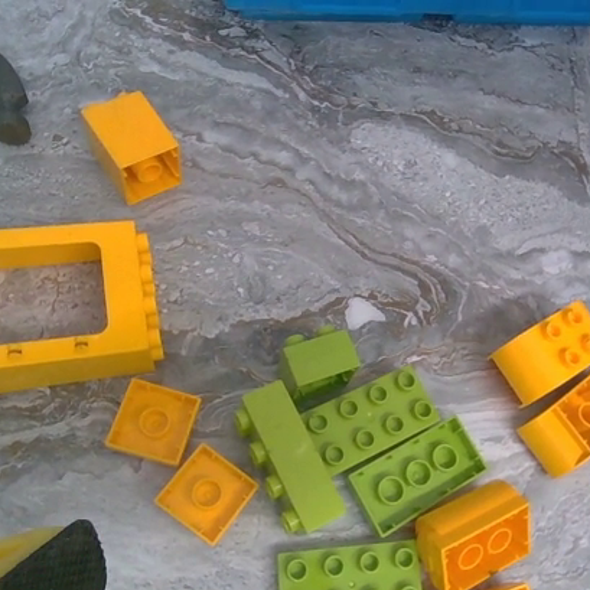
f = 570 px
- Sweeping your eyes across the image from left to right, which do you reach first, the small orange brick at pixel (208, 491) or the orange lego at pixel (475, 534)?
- The small orange brick
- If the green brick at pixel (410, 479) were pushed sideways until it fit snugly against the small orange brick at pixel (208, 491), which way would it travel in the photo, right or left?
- Left
